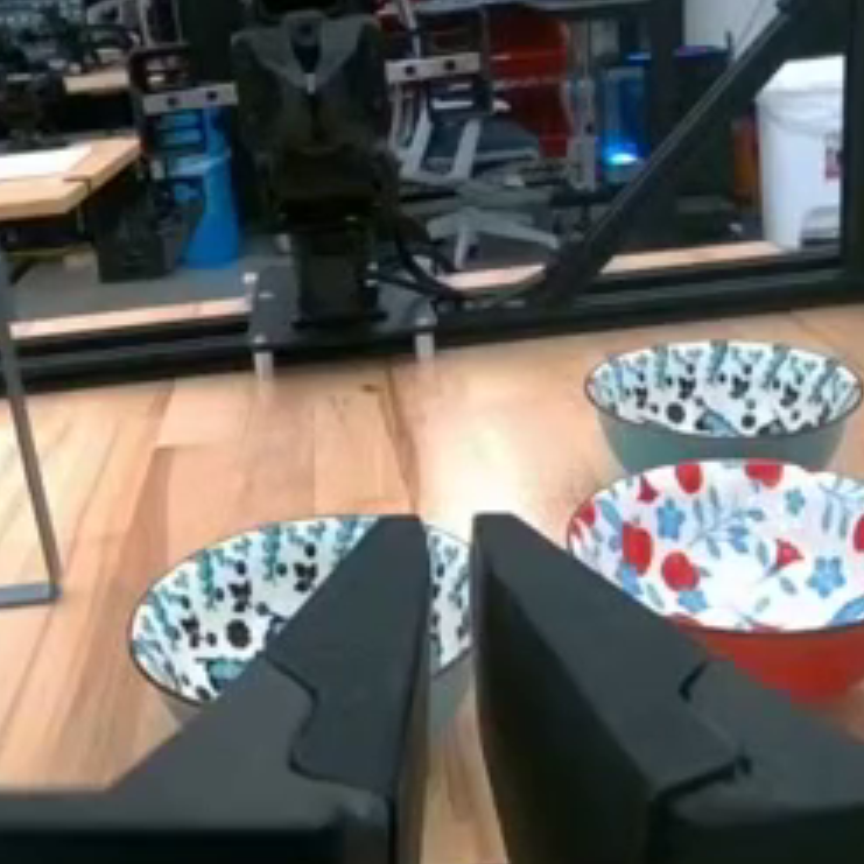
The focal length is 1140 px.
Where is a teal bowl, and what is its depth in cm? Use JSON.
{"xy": [697, 400], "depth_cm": 53.9}
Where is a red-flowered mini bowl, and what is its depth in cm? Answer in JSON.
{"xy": [774, 554], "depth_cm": 42.5}
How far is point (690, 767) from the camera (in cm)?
6.2
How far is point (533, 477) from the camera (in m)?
0.57
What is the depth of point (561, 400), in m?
0.66
